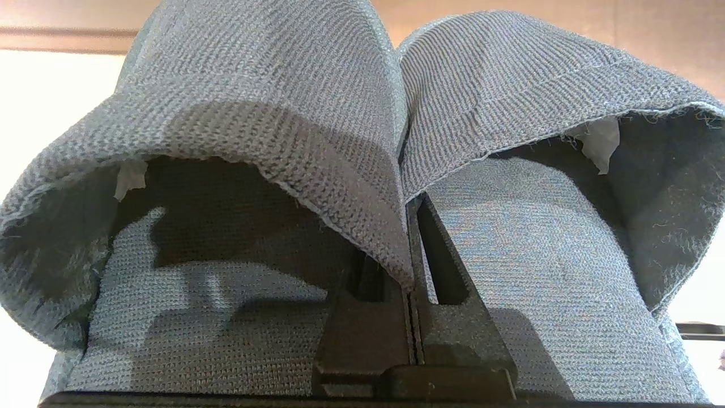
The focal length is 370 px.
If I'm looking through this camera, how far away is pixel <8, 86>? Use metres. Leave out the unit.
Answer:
0.646
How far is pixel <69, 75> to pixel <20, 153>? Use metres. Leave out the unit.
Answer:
0.160
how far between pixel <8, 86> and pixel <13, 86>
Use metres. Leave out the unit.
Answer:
0.009
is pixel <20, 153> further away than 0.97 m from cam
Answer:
nope
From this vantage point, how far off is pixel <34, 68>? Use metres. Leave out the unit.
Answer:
0.647
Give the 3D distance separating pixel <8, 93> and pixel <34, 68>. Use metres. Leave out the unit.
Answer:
0.063
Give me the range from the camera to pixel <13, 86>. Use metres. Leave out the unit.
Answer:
0.645
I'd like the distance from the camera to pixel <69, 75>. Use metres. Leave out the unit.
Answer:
0.646
